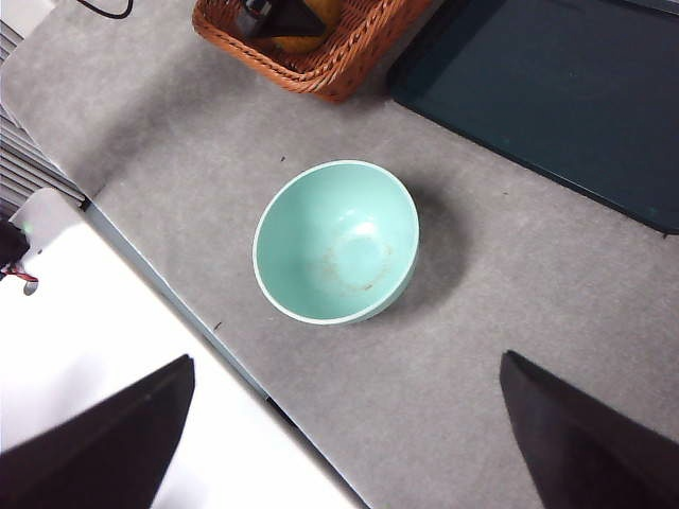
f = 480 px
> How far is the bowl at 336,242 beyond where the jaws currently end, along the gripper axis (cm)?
25.5
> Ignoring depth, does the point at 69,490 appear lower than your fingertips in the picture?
yes
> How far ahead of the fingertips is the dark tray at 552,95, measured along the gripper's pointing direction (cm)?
27.9
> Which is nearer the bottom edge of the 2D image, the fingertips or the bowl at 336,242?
the fingertips
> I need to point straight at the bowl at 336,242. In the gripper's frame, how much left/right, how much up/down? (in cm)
left by 0.9, then down by 5.8
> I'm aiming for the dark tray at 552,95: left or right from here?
right
